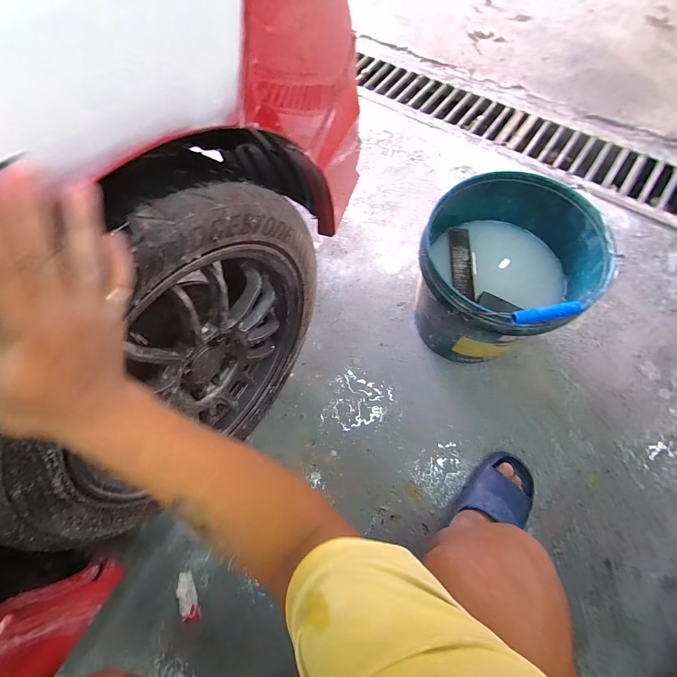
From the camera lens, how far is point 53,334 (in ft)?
0.717

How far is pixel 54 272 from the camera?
220 mm

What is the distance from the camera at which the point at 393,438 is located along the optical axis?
0.768 m

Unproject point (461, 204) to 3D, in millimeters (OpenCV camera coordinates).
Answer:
(254, -278, 674)

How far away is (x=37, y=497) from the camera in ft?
1.109

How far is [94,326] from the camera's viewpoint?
0.247 m

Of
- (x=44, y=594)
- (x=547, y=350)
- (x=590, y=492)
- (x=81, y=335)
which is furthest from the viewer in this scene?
(x=547, y=350)

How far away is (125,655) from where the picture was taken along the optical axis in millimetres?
669

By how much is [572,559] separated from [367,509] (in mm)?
427

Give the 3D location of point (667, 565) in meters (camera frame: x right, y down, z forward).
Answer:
(0.673, 0.464, 0.666)

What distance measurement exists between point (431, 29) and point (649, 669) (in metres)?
2.058

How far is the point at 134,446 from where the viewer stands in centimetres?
26.0

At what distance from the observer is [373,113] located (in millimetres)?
1194

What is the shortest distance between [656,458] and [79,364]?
3.473 feet

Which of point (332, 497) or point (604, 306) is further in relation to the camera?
point (604, 306)

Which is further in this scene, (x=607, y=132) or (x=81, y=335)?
(x=607, y=132)

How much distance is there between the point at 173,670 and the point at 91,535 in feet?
1.492

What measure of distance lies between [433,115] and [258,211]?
110.0 centimetres

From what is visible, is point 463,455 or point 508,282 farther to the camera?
point 463,455

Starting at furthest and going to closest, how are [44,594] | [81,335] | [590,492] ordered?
1. [590,492]
2. [44,594]
3. [81,335]

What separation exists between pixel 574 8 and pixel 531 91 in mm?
481

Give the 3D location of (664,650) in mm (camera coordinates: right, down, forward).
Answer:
(625, 597, 625)

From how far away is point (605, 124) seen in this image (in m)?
1.151
